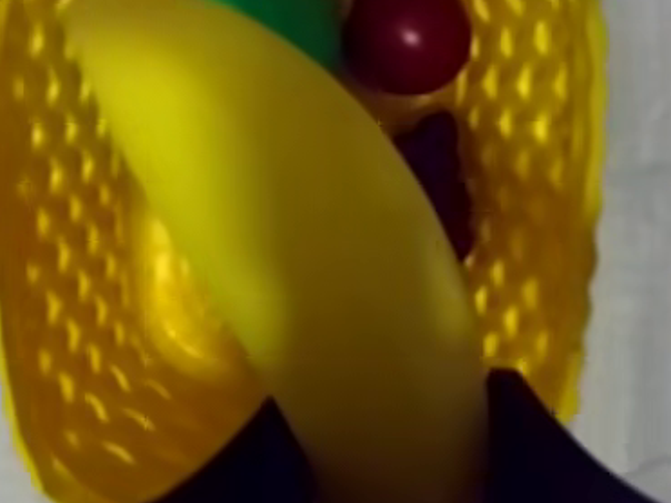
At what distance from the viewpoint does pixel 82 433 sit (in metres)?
0.221

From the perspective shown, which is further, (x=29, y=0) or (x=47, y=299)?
(x=47, y=299)

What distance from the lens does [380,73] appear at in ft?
0.785

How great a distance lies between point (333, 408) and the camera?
93 mm

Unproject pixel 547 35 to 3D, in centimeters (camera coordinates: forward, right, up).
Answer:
(20.6, 6.5, 6.8)

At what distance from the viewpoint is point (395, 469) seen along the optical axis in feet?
0.314

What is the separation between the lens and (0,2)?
0.542 feet

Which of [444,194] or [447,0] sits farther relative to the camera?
[444,194]

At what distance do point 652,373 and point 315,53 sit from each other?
22.6cm

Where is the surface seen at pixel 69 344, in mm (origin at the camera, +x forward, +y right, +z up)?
(225, -91, -31)

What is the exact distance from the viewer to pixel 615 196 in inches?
11.46

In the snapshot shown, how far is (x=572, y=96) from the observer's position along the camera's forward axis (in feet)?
0.650

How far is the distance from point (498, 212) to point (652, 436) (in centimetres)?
16.8

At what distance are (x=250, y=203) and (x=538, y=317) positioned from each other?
16.9cm

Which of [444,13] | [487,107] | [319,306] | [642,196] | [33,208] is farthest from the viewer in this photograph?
[642,196]

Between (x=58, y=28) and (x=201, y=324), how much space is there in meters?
0.134

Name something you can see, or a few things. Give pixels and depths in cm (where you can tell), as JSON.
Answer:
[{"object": "yellow basket", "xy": [44, 237], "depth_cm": 20.9}, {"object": "small red fruit", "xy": [409, 29], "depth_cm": 22.9}, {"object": "yellow banana", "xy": [288, 237]}]

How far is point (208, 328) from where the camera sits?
0.285 metres
